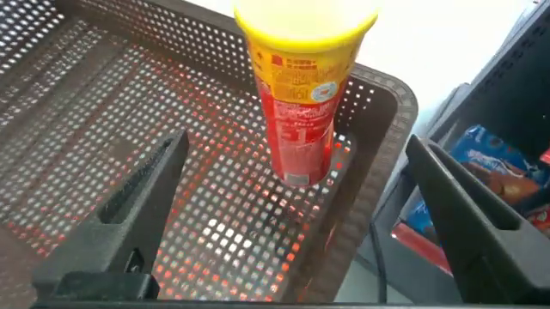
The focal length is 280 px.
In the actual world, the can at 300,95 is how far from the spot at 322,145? 0.067 metres
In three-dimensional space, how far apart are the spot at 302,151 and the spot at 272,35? 0.098 metres
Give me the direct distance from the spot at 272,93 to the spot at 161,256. 0.236 metres
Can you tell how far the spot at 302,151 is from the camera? 0.201 metres
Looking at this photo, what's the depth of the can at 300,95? 0.145 metres
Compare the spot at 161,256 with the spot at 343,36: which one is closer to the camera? the spot at 343,36
